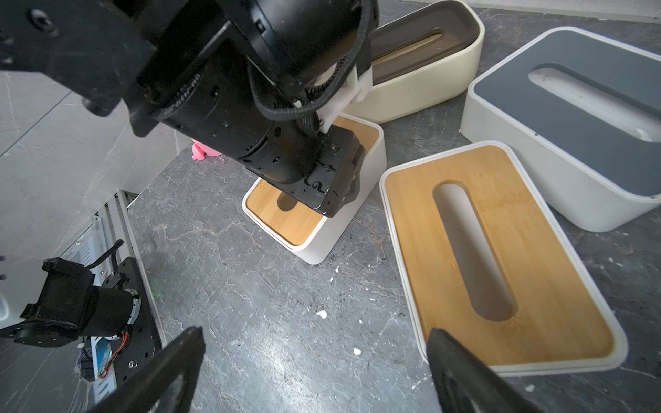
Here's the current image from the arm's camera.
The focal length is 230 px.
### how far is the wooden lid at pixel (x=552, y=326) in front of gripper along the direction its pointing
Measure in m. Answer in JSON.
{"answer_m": 0.049}

### To grab the wooden lid at pixel (x=552, y=326), do I steer left or right? Answer in JSON.
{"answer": "right"}

